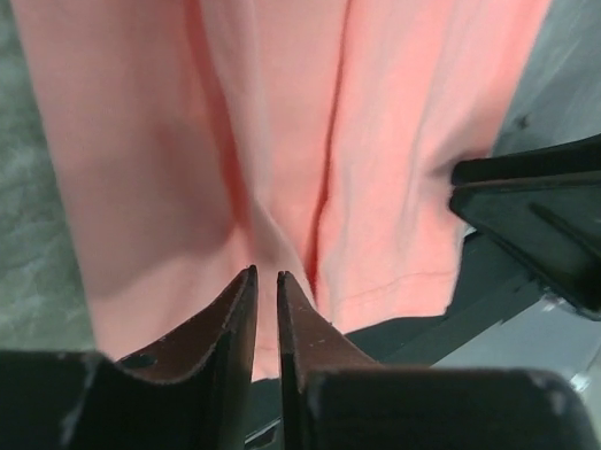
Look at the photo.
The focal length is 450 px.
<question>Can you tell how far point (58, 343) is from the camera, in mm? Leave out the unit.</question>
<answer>160</answer>
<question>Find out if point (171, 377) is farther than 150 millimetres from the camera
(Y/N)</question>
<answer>N</answer>
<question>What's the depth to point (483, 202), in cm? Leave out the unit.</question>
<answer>20.8</answer>
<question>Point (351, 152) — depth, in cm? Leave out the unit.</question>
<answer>19.3</answer>
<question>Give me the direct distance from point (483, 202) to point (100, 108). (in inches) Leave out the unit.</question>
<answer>6.5</answer>
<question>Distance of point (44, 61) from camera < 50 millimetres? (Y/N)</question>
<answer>N</answer>
